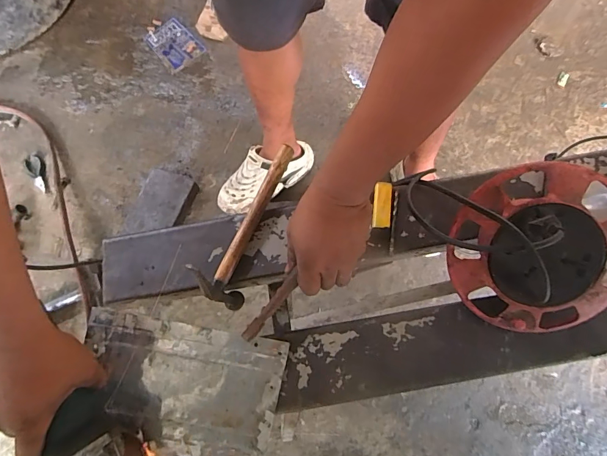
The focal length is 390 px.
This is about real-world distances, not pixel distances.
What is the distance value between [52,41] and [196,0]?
50.0 cm

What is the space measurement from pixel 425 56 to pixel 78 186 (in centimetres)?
116.3

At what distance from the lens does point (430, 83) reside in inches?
11.96

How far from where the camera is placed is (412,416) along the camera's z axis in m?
0.926

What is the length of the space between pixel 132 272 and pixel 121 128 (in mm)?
844

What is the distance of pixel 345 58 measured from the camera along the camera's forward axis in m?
1.259

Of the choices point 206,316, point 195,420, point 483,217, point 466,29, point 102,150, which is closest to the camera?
point 466,29

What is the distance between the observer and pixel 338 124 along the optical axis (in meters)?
1.179

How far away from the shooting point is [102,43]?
4.404ft

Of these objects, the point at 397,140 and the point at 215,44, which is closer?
the point at 397,140

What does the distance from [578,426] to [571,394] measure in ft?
0.276

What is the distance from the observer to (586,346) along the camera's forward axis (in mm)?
477

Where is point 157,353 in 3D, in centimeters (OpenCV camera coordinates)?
(-18.8, 16.3, 49.6)

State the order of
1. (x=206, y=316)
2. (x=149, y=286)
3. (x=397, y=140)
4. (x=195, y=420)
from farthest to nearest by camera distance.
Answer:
(x=206, y=316), (x=149, y=286), (x=195, y=420), (x=397, y=140)

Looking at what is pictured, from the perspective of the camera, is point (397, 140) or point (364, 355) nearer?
point (397, 140)

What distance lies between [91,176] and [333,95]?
2.526 feet

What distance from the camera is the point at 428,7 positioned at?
0.897 feet

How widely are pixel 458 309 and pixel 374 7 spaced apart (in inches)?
20.64

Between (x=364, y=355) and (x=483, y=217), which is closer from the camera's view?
(x=483, y=217)

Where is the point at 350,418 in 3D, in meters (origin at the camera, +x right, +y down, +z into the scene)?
(0.118, 0.474, 0.930)

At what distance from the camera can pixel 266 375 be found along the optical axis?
0.485 meters

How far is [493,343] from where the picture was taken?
0.480 meters

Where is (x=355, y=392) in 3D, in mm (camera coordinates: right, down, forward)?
(66, 208, 475)
